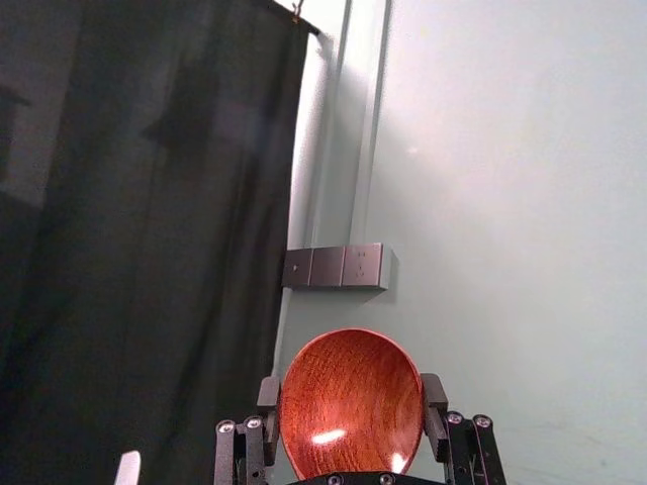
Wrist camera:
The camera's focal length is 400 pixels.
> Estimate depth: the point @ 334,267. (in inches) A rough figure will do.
33 inches
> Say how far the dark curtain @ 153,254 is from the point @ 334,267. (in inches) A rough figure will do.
15 inches
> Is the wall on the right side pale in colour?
Yes, it is pale.
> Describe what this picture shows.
A black gripper holds a glossy reddish-brown bowl in front of a pale wall with grey socket-like boxes on it, with a dark curtain hanging on the left.
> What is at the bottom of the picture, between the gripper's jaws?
A reddish-brown wooden bowl
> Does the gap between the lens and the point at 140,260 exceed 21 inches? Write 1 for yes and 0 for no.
1
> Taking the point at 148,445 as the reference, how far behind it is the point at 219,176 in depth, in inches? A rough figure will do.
5 inches
